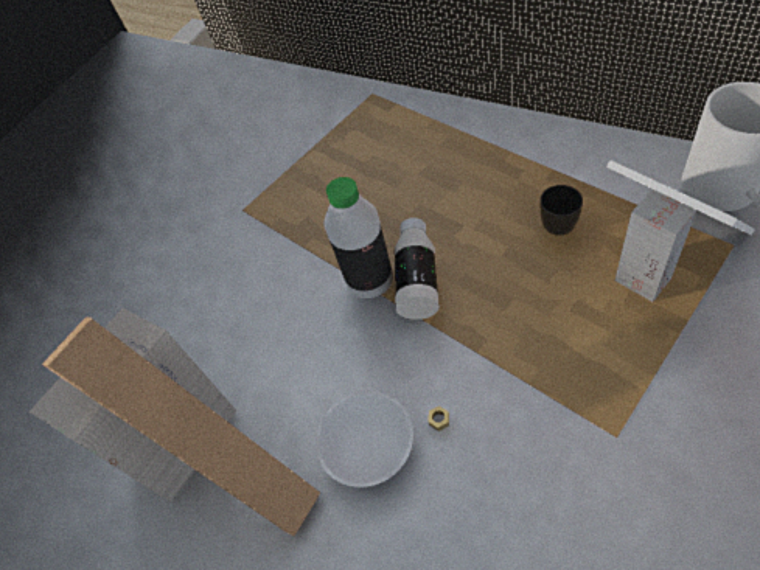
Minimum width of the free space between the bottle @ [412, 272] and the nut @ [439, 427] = 0.105 m
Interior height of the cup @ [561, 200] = 0.037 m
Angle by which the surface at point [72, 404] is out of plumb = 90 degrees
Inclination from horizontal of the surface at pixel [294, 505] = 55 degrees
